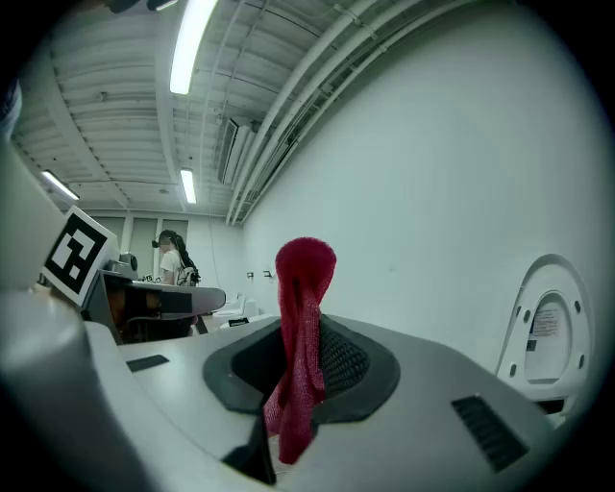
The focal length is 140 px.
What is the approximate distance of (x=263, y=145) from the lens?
1596 millimetres

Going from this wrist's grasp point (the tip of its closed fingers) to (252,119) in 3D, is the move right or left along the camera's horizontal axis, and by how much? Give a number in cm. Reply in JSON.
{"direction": "left", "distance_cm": 65.6}

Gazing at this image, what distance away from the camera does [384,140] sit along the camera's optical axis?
2.522ft

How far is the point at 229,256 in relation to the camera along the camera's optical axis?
3.621 m

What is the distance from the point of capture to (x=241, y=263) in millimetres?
3723

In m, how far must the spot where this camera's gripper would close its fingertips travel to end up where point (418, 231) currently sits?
0.796

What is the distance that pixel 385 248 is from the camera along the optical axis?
781 millimetres

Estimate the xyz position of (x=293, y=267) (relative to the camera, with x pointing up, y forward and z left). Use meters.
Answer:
(-0.017, 0.093, 0.008)

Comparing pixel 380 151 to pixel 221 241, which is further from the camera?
pixel 221 241

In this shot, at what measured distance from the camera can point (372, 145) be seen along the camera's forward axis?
84.7 centimetres

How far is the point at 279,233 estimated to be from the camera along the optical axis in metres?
1.958

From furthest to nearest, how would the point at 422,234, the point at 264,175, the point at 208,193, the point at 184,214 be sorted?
the point at 184,214 > the point at 208,193 > the point at 264,175 > the point at 422,234

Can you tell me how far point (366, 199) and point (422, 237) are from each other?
1.404 ft

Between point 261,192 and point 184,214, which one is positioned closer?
point 261,192

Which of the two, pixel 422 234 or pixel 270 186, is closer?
pixel 422 234

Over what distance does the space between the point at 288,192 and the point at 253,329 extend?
6.107ft

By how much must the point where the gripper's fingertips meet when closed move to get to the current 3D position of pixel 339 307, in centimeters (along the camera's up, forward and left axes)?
(-44.5, 92.7, -26.3)

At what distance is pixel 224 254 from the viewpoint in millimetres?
3571

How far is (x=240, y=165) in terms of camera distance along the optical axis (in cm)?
192.0

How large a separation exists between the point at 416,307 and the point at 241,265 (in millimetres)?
3886

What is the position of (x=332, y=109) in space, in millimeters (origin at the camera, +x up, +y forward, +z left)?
(1375, 1166, -277)

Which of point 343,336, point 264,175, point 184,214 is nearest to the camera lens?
point 343,336

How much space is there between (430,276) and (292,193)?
1572 millimetres

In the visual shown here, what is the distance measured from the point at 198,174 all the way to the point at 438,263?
3362 millimetres

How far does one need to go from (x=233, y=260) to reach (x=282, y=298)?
160.50 inches

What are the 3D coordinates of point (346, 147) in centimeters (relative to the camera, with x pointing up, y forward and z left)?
(77.7, 104.0, -33.1)

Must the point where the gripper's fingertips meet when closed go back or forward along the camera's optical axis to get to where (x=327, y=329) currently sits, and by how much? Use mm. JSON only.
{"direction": "back", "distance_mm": 23}
